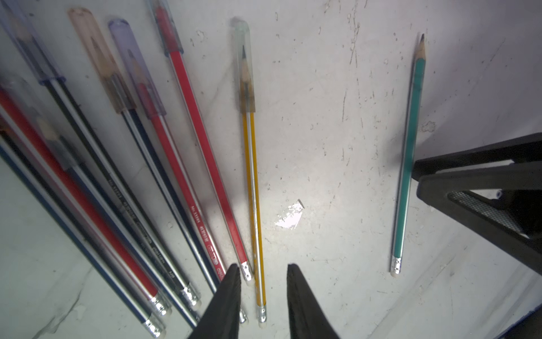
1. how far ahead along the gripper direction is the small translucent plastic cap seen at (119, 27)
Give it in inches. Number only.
2.3
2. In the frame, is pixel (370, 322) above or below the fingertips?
below
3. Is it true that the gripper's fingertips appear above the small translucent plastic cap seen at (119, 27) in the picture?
no
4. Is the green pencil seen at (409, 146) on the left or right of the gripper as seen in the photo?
right
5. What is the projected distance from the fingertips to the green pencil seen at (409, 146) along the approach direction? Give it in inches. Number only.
3.3
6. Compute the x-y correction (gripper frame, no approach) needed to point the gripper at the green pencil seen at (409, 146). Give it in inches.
right: 4.6; up: 1.3
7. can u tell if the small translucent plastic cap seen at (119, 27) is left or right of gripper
left
